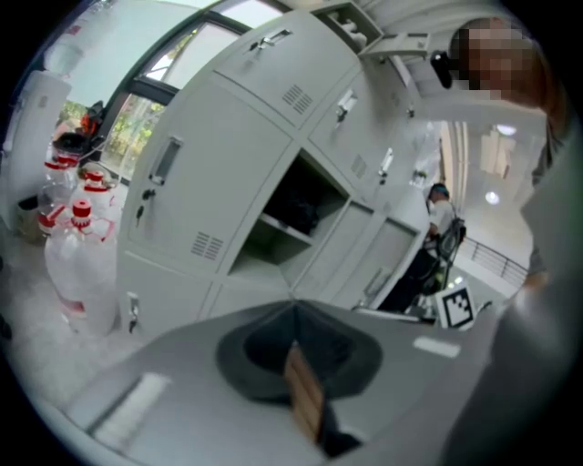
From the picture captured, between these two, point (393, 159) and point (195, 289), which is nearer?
point (195, 289)

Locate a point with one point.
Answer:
(291, 307)

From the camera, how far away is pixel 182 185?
244 millimetres

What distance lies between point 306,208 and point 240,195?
0.716ft

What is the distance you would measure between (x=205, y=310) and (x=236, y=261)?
0.662 ft

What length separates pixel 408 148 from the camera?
0.516 m

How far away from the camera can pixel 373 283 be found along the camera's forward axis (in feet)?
1.211

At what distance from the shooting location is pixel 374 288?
0.362m

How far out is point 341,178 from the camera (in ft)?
1.342

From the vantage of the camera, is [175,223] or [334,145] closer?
[175,223]

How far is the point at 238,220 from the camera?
32.8cm

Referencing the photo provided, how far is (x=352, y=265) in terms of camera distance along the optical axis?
40.3cm

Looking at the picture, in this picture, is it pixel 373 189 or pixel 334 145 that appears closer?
pixel 334 145

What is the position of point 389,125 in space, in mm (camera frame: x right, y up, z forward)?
(406, 456, 413)

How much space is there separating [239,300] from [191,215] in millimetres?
307

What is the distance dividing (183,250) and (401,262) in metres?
0.597

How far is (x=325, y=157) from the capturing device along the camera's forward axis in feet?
1.186

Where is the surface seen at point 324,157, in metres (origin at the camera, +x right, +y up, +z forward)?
(0.093, 0.221, 0.359)
